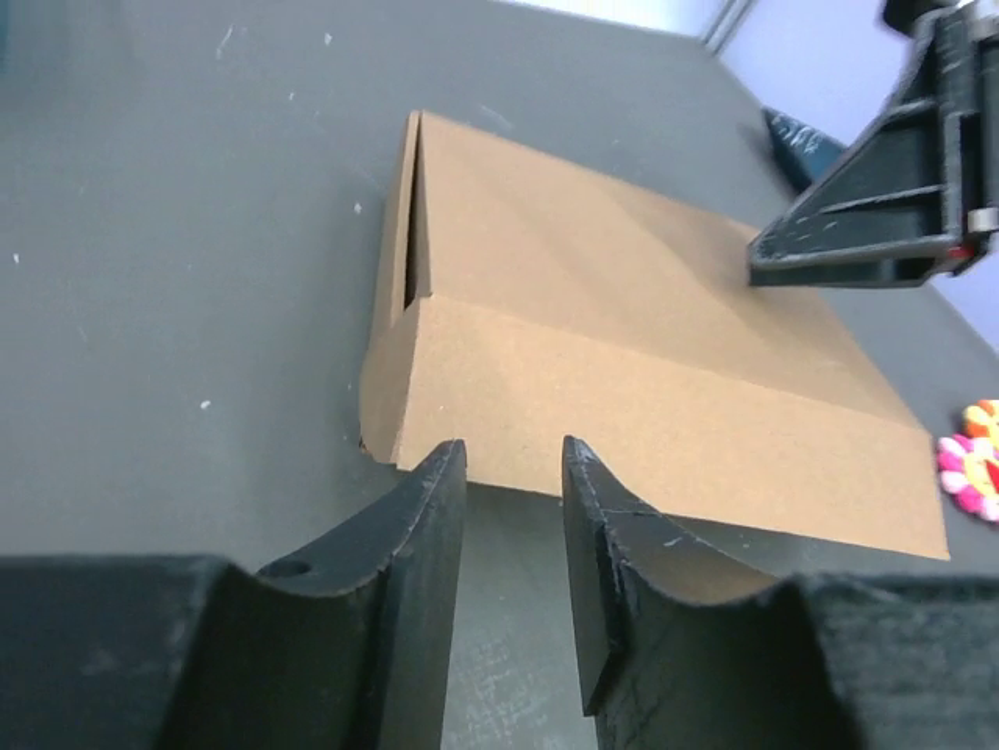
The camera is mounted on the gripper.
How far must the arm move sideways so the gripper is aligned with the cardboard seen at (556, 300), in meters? My estimate is 0.017 meters right.
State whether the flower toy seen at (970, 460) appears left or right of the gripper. That's right.
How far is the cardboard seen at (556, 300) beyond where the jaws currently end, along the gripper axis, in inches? Looks like 3.7 inches.
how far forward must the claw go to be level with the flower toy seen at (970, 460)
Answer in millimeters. Approx. 160 millimeters.
